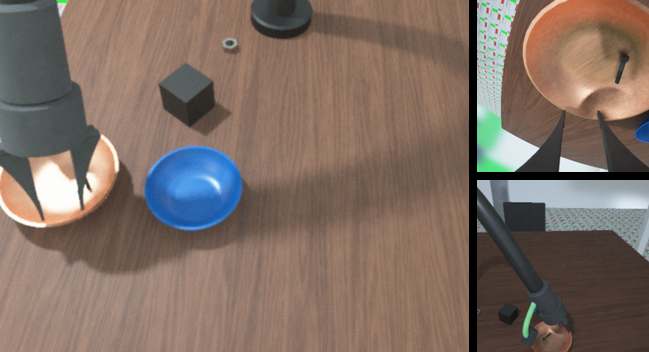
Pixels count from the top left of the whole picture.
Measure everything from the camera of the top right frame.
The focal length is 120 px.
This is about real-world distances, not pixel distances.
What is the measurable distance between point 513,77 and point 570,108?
0.354 ft

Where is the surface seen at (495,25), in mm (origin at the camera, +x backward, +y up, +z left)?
(-1081, 676, 769)

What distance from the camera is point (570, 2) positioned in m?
0.060

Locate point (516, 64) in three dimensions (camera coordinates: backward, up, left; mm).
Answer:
(-160, 31, 67)

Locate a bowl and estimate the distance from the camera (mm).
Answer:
[591,53], 108 mm

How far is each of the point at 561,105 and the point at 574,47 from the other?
0.226ft

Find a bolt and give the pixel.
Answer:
(623,60)

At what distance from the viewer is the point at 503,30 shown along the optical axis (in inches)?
43.71

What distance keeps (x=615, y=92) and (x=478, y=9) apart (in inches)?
64.16

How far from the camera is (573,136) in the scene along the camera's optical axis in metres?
0.296

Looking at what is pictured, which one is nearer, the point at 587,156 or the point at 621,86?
the point at 621,86

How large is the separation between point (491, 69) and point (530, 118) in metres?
1.862

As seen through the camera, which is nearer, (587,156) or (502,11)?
(587,156)

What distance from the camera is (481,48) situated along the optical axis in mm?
1439

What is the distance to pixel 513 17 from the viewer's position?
3.174 feet

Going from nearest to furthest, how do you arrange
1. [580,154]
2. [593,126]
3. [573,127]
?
[593,126] < [573,127] < [580,154]

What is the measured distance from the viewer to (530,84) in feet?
0.604

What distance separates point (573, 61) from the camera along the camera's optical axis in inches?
4.80

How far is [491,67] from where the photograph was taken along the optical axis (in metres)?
1.687
